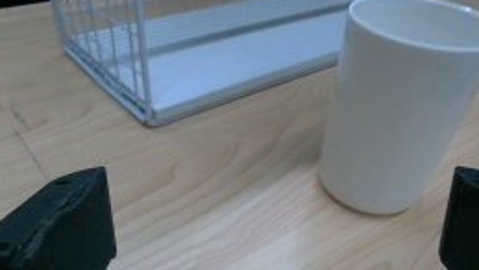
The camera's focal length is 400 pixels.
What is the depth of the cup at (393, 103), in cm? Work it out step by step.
Physical span ≈ 6.2 cm
Edge pixels: (337, 92), (463, 118)
Apparent span = √((463 - 337)² + (118 - 92)²) = 129 px
Distance from the camera = focal length × physical span / apparent span = 400 × 6.2 / 129 = 19.2 cm
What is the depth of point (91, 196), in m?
0.084
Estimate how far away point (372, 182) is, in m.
0.219
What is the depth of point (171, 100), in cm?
28.7
